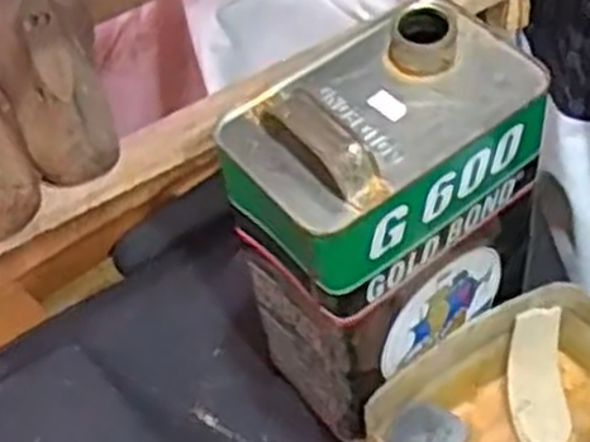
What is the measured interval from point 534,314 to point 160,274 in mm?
290

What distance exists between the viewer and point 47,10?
0.614 m

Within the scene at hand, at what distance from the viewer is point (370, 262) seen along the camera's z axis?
520 mm

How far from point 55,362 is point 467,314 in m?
0.303

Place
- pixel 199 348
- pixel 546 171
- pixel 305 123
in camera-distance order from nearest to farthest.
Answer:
pixel 305 123 < pixel 199 348 < pixel 546 171

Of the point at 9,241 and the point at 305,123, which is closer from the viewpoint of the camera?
the point at 305,123

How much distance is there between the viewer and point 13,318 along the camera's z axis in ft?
2.545

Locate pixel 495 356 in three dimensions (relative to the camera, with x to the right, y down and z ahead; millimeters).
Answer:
(136, 92, 670)

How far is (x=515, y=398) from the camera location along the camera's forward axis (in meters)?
0.658

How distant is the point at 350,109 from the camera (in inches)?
21.21

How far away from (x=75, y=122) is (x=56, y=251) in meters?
0.238

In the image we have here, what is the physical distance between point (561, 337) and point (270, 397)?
8.58 inches

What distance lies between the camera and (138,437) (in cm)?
68.7

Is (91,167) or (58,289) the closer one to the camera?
(91,167)

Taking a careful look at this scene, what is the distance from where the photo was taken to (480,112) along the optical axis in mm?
516

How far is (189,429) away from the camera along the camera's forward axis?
709 mm

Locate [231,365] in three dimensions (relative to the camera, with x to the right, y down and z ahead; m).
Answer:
(-0.048, 0.109, 0.750)

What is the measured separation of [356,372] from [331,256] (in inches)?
4.22

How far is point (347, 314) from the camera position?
1.785 feet

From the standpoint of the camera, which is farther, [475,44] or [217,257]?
[217,257]

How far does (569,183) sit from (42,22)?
0.494 metres

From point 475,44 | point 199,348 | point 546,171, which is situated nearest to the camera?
point 475,44

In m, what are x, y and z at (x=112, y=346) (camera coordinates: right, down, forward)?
(-0.136, 0.093, 0.742)
